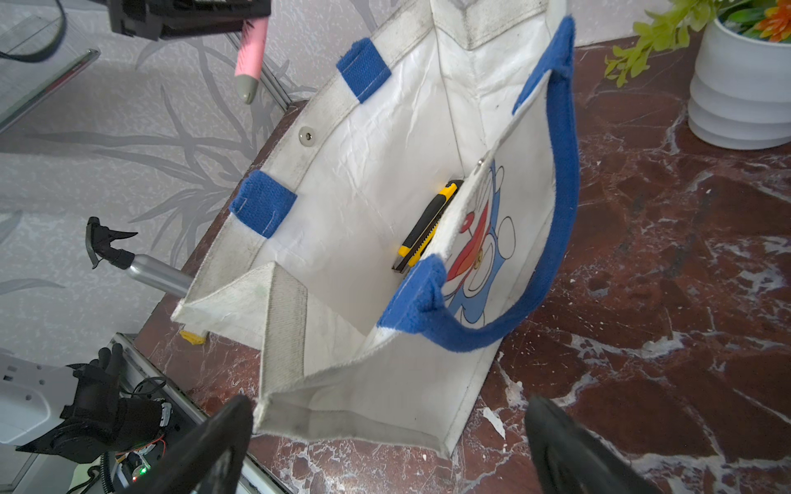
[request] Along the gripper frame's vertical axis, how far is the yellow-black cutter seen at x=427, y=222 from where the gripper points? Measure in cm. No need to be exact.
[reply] down by 5
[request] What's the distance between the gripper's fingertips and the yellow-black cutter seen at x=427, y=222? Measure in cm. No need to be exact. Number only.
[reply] 29
